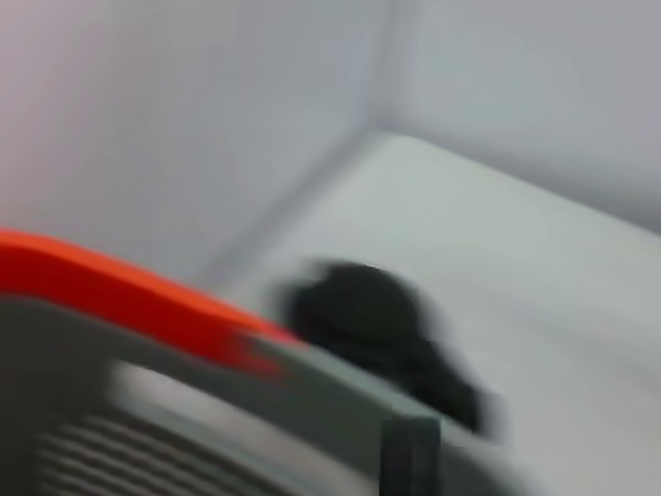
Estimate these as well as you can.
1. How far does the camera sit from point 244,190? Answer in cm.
It's roughly 69.0 cm from the lens.
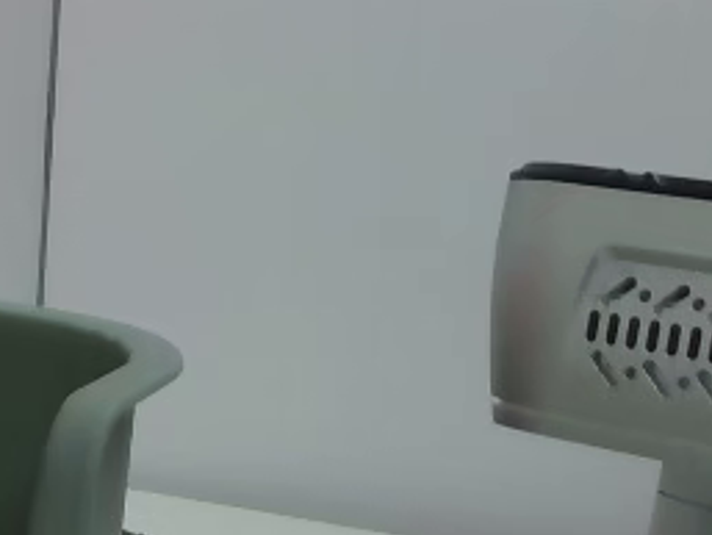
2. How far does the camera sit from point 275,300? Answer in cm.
It's roughly 87.7 cm from the lens.
